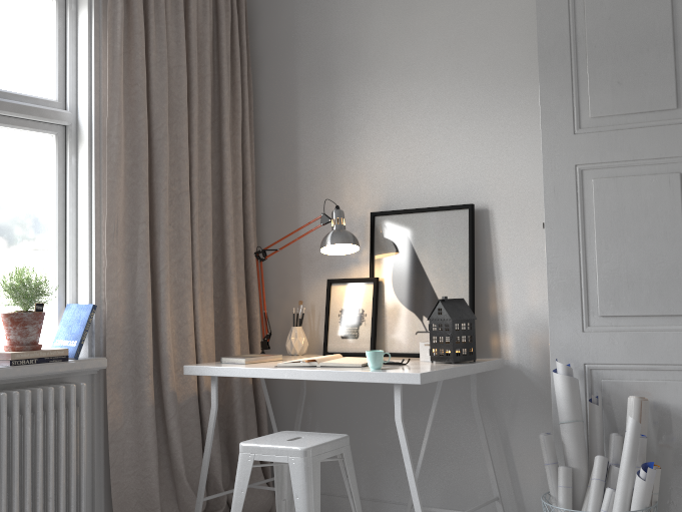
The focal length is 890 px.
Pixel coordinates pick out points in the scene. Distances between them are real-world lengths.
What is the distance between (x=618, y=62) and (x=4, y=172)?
2323mm

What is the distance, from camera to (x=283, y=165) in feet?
13.7

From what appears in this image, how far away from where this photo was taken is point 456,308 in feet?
10.9

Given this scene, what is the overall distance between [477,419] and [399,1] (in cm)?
180

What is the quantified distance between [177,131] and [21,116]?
652 millimetres

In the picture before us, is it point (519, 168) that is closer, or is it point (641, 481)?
point (641, 481)

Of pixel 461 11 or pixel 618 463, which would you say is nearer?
pixel 618 463

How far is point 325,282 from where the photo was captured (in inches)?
158

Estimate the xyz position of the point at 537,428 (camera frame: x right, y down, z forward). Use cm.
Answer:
(76, 66, 342)

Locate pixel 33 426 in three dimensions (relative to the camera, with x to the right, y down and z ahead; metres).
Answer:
(-1.09, 0.61, 3.24)

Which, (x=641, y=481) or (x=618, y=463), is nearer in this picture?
(x=641, y=481)

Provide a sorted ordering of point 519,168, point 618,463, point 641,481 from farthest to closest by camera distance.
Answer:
point 519,168 → point 618,463 → point 641,481

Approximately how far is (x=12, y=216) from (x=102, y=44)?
79 cm

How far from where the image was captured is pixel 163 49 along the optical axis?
3.75 m

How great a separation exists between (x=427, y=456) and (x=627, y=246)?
4.04 ft

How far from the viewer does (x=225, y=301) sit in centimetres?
399

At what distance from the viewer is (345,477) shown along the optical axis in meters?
3.32

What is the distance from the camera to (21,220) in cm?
347

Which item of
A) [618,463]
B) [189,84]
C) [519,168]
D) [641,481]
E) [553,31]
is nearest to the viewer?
[641,481]

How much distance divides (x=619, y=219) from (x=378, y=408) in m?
1.35

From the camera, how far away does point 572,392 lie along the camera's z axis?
307 cm

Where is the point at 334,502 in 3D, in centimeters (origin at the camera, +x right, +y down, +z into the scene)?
(-2, 108, 396)

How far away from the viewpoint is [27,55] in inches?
138
